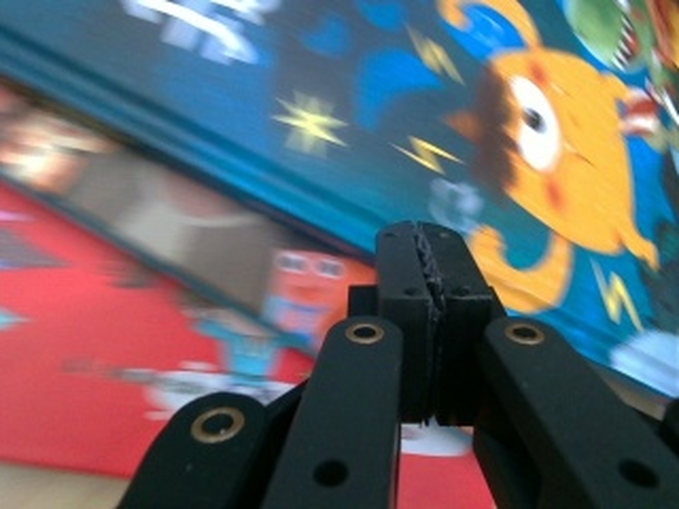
> Given the point at column 346, row 104 and the red book at column 13, row 350, return the one farther from the camera.
the point at column 346, row 104
> Given the point at column 624, row 71 and the point at column 482, row 211, return the one farther from the camera.
the point at column 624, row 71
> Given the point at column 5, row 323 and the point at column 357, row 37, return the one farther from the camera.
the point at column 357, row 37
> The point at column 285, row 41 — depth? Use centimetres.
about 12.8 centimetres
> What's the depth to the point at column 281, row 353? Use centimetres.
about 12.2 centimetres
